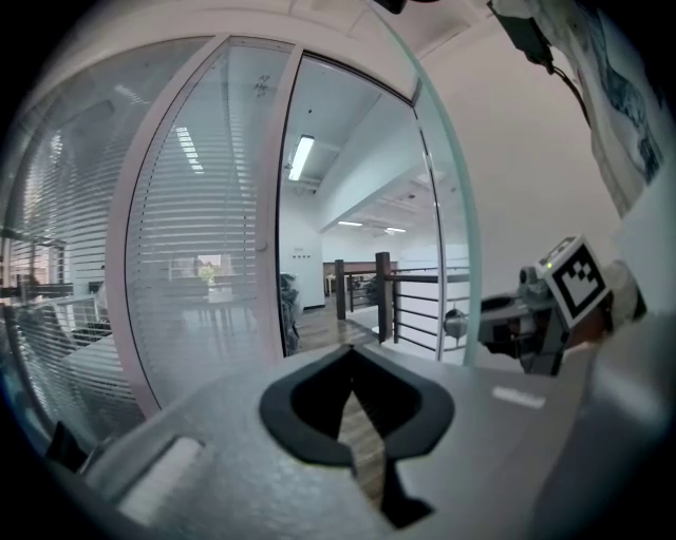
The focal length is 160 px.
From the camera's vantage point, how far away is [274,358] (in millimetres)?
369

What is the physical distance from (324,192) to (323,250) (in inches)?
55.55

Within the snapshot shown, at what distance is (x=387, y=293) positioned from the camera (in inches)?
73.43

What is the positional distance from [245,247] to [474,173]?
125.4cm

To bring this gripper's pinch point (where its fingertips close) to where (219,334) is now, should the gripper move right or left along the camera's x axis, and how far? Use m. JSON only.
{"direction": "left", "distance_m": 0.317}

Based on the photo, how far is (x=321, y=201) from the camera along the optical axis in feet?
11.98

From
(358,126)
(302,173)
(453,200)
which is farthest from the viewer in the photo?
(302,173)

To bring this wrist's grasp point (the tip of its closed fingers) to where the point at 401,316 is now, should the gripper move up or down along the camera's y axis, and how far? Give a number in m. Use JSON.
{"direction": "down", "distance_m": 0.543}

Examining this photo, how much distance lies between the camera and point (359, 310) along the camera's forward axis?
140.68 inches

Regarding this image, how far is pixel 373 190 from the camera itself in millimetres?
1996

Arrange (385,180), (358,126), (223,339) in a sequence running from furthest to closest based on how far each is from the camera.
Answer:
(358,126) > (385,180) > (223,339)

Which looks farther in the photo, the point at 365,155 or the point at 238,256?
the point at 365,155

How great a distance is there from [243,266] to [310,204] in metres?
4.03

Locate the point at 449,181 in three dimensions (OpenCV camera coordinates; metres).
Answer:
(0.635, -0.521, 0.782)

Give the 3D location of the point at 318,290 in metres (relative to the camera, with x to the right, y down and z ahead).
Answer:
(-0.649, 0.578, 4.039)

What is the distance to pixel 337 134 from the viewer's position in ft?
7.52

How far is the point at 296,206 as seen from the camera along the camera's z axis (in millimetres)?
3804

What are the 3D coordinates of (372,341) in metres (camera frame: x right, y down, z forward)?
(0.402, 1.027, 2.093)

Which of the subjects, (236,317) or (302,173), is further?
(302,173)

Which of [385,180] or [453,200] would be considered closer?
[453,200]

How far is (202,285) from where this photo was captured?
1.007 ft

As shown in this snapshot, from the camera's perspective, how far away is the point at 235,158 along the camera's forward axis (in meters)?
0.33

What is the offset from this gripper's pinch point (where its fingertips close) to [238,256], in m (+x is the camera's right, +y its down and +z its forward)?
(-0.269, -0.082, 0.241)

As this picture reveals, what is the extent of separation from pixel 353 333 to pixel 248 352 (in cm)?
225.0

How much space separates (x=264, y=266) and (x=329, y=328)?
2.51 meters

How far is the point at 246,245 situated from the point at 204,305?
7.21 inches

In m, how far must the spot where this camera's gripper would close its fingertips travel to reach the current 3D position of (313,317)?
3.36
